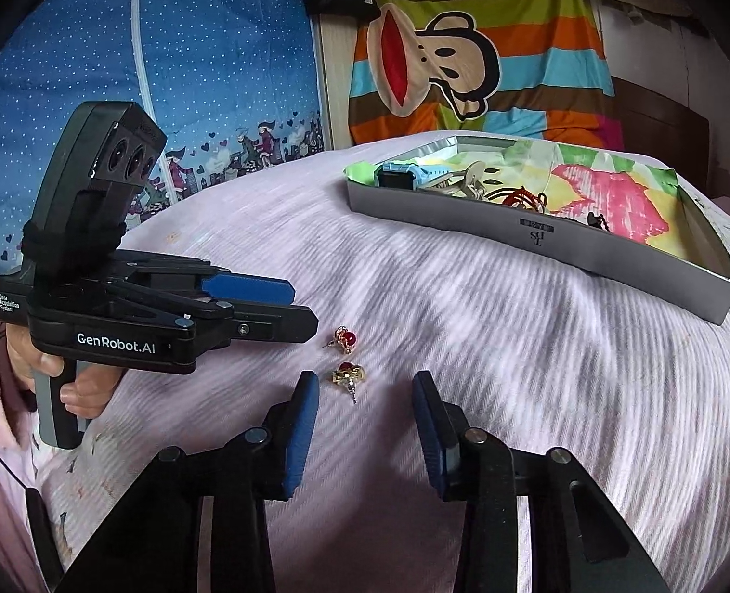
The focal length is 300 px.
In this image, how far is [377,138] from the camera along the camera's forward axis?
4.173 feet

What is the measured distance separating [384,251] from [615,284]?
0.510 feet

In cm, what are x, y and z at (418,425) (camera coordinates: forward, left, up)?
(9.7, -1.9, -4.6)

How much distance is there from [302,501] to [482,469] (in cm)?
7.0

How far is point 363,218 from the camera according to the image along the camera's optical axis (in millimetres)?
252

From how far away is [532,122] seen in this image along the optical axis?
931 mm

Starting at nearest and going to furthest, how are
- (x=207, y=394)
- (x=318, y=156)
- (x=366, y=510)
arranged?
(x=366, y=510) → (x=207, y=394) → (x=318, y=156)

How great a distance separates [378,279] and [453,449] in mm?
124

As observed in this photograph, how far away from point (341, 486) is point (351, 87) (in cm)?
158.5

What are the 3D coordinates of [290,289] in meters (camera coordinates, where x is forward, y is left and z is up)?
(0.180, 0.046, 0.005)

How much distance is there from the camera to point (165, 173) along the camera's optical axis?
2.207 feet

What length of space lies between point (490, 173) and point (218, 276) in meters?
0.321

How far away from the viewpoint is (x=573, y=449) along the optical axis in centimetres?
7.8

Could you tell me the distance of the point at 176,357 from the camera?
3.28 inches

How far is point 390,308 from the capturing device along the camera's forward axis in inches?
6.48

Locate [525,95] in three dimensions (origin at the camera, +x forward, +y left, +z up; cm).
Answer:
(94.2, -70.9, 89.8)

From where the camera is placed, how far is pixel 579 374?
0.100 metres

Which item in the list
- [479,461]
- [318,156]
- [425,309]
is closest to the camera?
[479,461]

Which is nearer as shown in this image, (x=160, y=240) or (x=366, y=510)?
(x=366, y=510)

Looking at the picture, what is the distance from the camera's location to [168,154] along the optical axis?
0.661 metres

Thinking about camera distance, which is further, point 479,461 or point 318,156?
point 318,156

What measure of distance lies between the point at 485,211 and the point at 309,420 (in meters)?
0.166

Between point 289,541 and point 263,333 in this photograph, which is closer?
point 289,541
